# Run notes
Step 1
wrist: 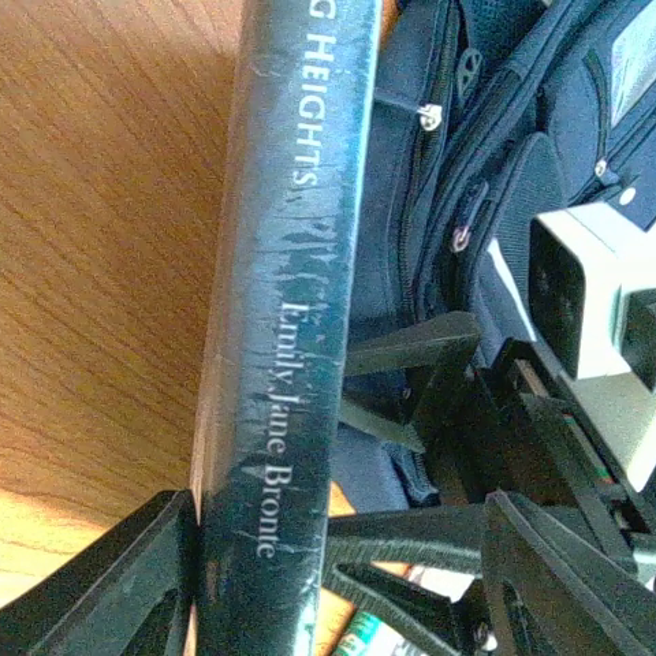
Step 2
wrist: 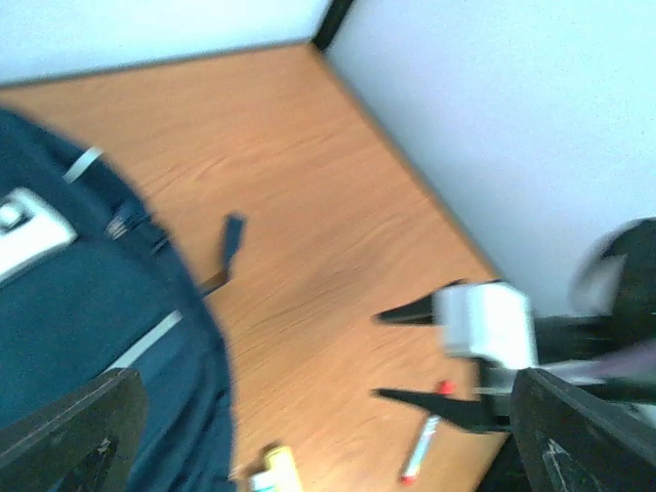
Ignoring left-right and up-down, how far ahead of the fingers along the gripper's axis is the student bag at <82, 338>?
about 0.17 metres
